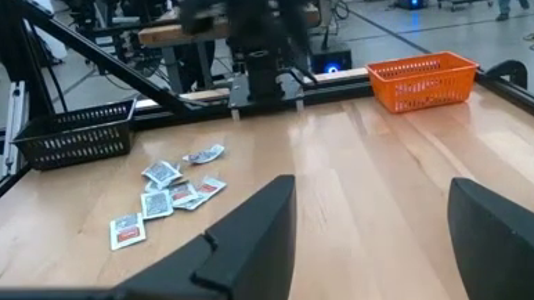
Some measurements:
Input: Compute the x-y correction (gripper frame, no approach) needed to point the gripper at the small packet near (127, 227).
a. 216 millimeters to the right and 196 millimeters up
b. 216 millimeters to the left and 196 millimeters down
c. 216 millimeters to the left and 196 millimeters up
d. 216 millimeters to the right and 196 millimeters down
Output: b.
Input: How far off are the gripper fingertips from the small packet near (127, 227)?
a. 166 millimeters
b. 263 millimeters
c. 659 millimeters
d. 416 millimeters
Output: d.
